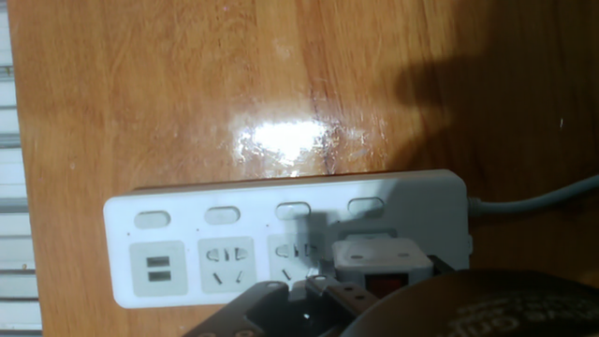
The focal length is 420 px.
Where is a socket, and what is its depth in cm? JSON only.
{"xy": [227, 260], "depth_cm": 25.0}
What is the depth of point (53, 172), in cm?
28.8
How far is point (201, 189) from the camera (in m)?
0.25
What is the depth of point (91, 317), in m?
0.30
